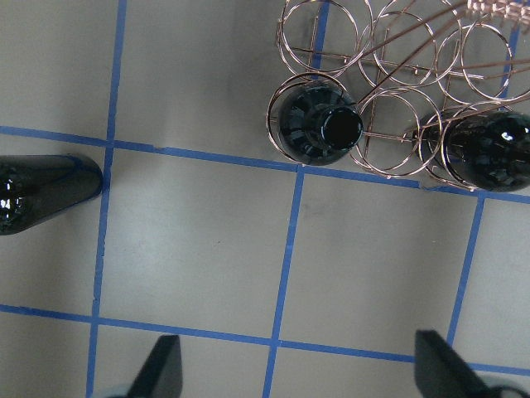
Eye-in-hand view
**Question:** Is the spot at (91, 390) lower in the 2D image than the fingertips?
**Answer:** Yes.

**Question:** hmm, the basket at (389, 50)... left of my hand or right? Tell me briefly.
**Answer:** Easy: right.

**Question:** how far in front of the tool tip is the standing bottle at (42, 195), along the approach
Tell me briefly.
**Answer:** The standing bottle at (42, 195): 19.9 centimeters.

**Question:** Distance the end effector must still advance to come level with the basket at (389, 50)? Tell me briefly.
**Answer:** 33.0 centimeters from the fingertips.

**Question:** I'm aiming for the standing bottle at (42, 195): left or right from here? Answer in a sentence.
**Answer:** It's left for the standing bottle at (42, 195).

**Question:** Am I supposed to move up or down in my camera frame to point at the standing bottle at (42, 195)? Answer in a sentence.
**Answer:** Nudge it up.

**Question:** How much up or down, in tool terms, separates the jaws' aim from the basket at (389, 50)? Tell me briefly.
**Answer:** Target offset 21.1 centimeters up.

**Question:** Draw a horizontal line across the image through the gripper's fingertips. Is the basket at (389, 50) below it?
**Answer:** No.

